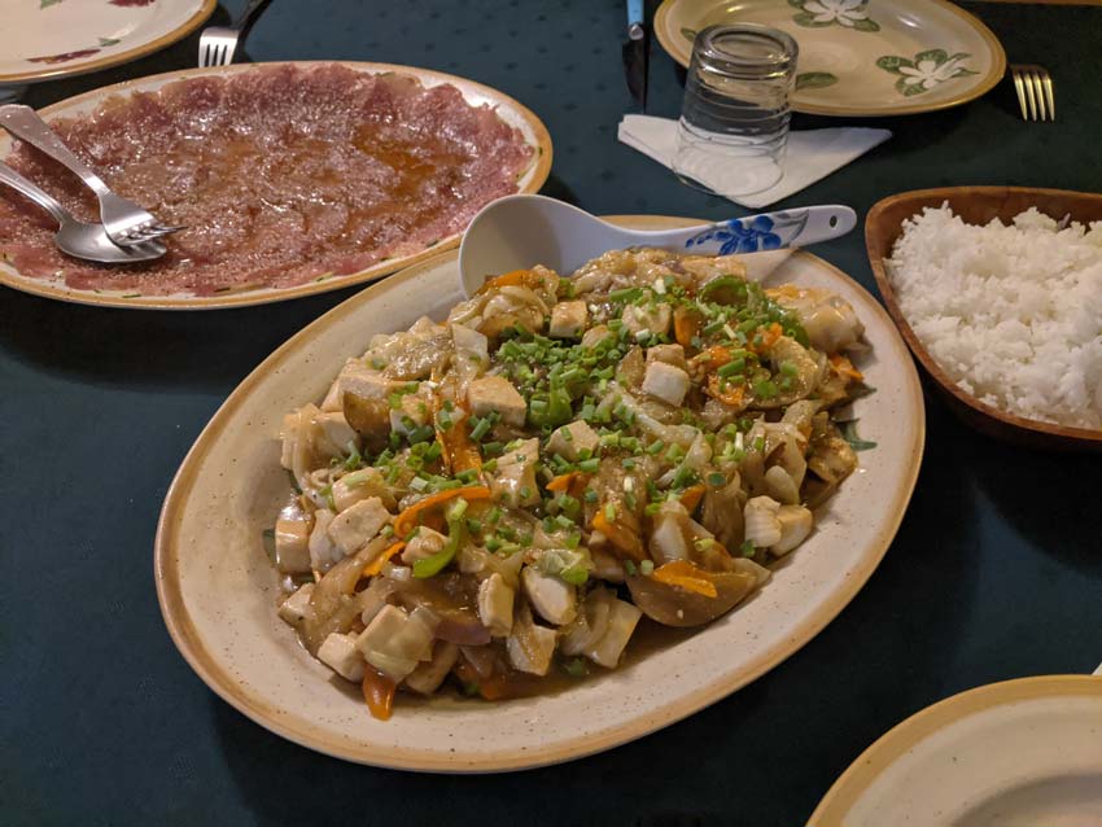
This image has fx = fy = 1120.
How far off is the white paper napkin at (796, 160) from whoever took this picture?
68.6 centimetres
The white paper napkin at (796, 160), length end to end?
16.7 centimetres
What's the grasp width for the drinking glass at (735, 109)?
6.3 centimetres
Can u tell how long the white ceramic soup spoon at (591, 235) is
19.9 centimetres
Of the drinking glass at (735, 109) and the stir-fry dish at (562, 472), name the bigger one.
the stir-fry dish
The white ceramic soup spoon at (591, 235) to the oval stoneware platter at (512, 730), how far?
26.9 centimetres
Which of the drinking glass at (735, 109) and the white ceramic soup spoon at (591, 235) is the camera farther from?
the drinking glass
